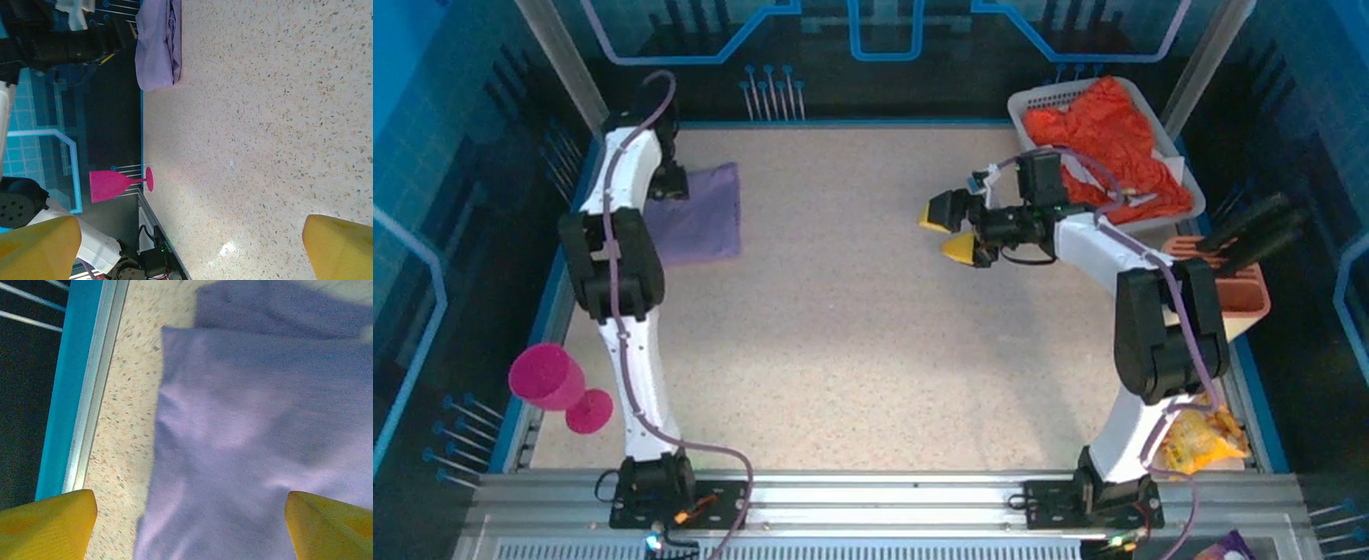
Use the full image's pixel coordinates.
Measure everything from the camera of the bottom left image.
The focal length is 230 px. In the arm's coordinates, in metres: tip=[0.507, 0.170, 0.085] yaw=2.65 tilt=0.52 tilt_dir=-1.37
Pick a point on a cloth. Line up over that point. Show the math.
Cloth: at (262, 426)
Going straight down, the gripper lands at: (224, 461)
Gap right in the picture ≈ 0.024 m
Gap up in the picture ≈ 0.025 m
Picture right, in the arm's axes = (cos(yaw), sin(yaw)) = (cos(2.65), sin(2.65)) = (-0.882, 0.472)
Picture up, in the arm's axes = (-sin(yaw), cos(yaw)) = (-0.472, -0.882)
Move = gap right × picture right + gap up × picture up = 0.024 × (-0.882, 0.472) + 0.025 × (-0.472, -0.882) = (-0.033, -0.011) m
New position = tip + move = (0.507, 0.170) + (-0.033, -0.011) = (0.474, 0.159) m
Distance to move = √((-0.033)² + (-0.011)²) = 0.035 m
Lined up already (within 0.02 m)? 0.035 ≥ 0.02, so no
